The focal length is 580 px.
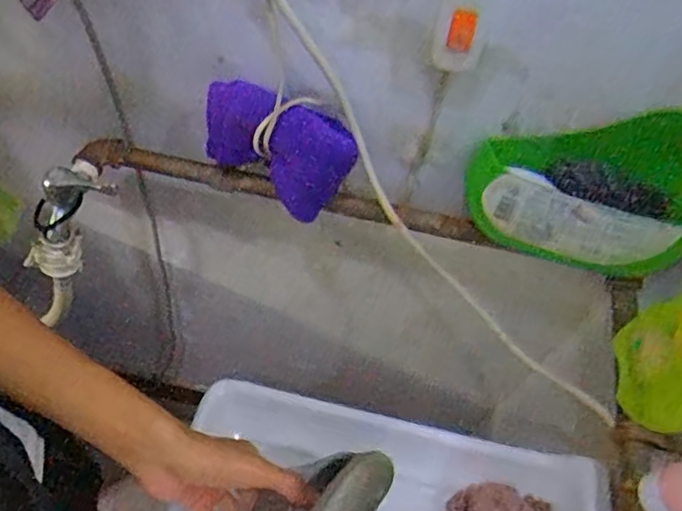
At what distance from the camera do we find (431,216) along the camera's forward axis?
1.848 ft

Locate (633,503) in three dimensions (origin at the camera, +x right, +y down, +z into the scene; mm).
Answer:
(210, 180, 435)

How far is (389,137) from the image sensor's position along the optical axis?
539 millimetres

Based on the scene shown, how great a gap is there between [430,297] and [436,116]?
296mm

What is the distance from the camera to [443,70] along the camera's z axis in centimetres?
46.2

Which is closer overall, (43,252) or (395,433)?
(43,252)

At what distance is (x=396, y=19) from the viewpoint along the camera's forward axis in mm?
444

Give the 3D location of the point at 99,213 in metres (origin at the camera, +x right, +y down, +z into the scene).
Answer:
(-0.316, -0.056, 0.738)

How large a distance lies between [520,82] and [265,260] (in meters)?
0.423

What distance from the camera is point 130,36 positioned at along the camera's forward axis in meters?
0.505

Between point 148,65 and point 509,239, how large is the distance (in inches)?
14.39

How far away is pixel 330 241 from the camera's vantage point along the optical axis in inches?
27.86

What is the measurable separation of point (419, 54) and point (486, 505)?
0.403 metres

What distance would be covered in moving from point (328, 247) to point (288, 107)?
0.270 metres

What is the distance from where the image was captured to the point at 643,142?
48.1cm

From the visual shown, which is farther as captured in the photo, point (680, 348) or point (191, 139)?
point (191, 139)

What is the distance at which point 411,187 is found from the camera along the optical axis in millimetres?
589

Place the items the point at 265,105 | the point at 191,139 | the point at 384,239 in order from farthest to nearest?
the point at 384,239, the point at 191,139, the point at 265,105

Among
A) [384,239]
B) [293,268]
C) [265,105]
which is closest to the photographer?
[265,105]

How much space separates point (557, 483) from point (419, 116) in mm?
380

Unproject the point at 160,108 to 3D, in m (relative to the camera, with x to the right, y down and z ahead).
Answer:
(-0.180, -0.146, 0.566)

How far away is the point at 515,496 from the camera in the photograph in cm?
56.8
